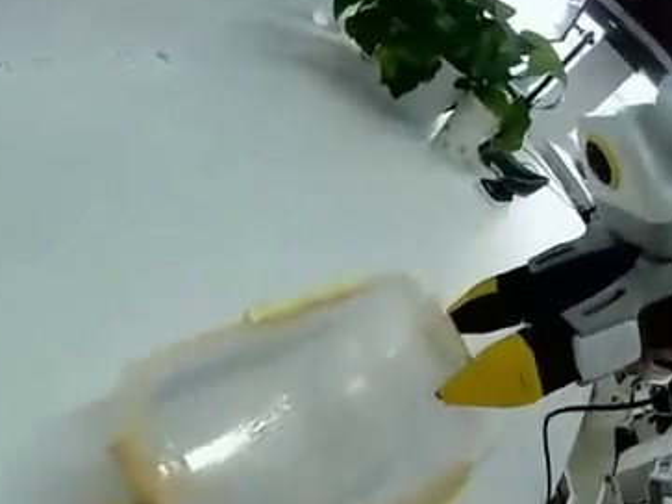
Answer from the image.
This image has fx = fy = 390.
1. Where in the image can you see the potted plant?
(445, 23)
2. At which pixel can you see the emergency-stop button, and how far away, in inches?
I can't spot any emergency-stop button.
